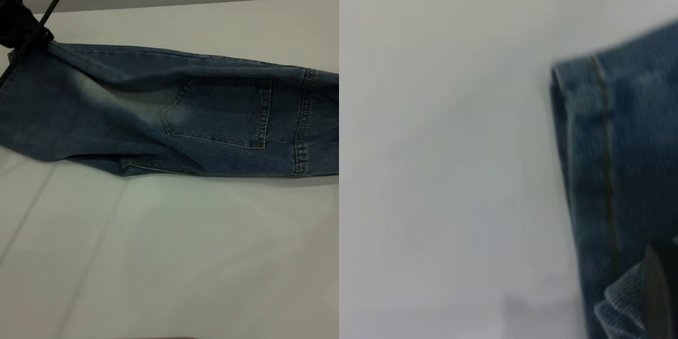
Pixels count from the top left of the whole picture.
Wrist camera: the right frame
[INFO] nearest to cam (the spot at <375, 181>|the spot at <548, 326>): the spot at <548, 326>
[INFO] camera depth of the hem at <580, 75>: 16 cm
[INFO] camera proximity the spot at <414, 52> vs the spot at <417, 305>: the spot at <417, 305>
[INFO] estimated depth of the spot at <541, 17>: 17 cm
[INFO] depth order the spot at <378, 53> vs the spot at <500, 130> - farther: the spot at <378, 53>
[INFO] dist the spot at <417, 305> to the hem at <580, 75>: 10 cm
